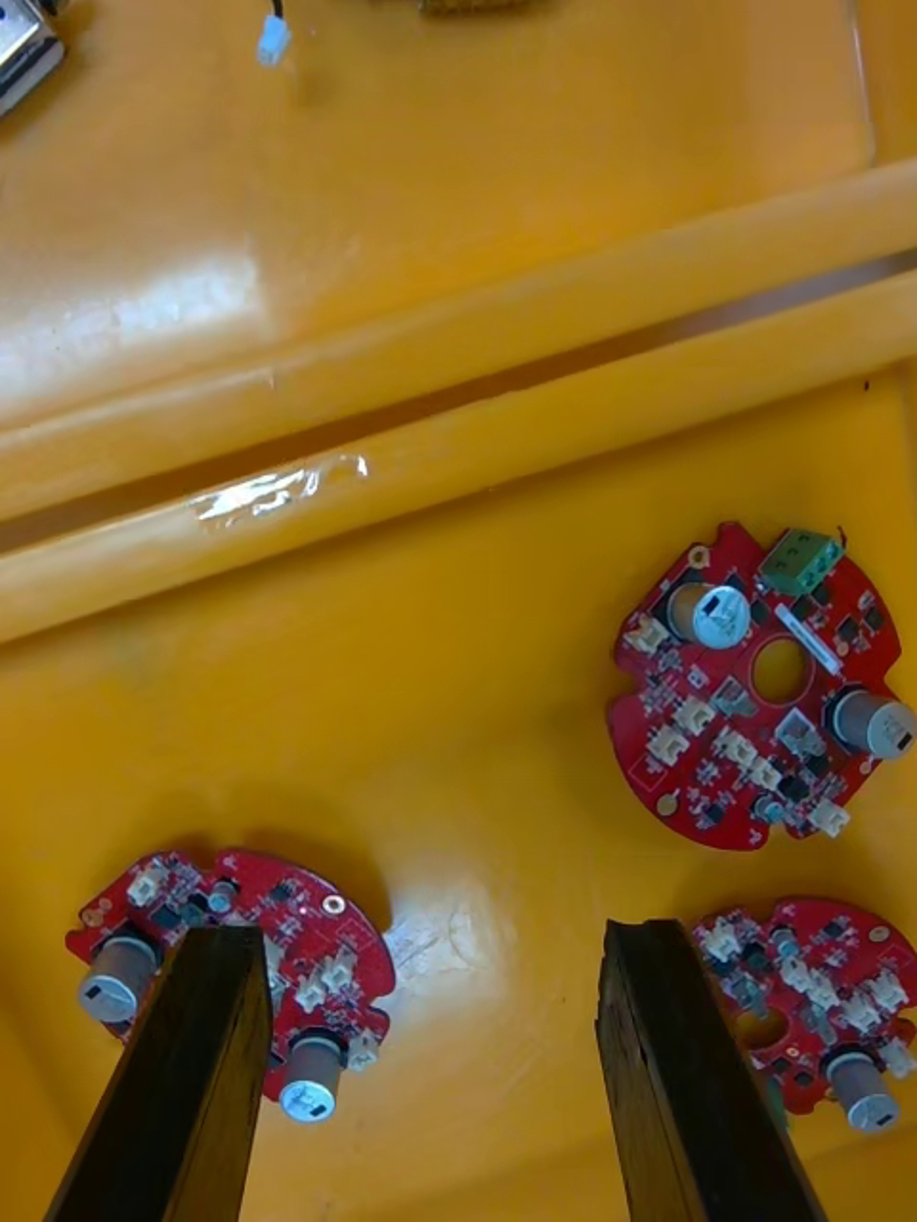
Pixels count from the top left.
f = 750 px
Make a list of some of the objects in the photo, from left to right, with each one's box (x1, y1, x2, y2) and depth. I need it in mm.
- yellow plastic tray: [0, 0, 917, 1222], 131 mm
- red circuit board: [65, 850, 395, 1100], 209 mm
- silver metal part: [78, 936, 157, 1023], 203 mm
- silver metal part: [208, 880, 237, 915], 201 mm
- white wire connector: [258, 13, 292, 67], 156 mm
- silver metal part: [279, 1035, 342, 1123], 213 mm
- white wire connector: [294, 966, 327, 1014], 209 mm
- white wire connector: [348, 1031, 378, 1071], 217 mm
- red circuit board: [606, 523, 900, 850], 211 mm
- silver metal part: [667, 582, 751, 649], 187 mm
- red circuit board: [692, 897, 917, 1113], 227 mm
- white wire connector: [699, 916, 741, 962], 219 mm
- silver metal part: [751, 794, 787, 825], 209 mm
- silver metal part: [770, 926, 799, 960], 223 mm
- silver metal part: [825, 1052, 900, 1132], 233 mm
- silver metal part: [831, 689, 917, 758], 201 mm
- white wire connector: [867, 970, 909, 1014], 229 mm

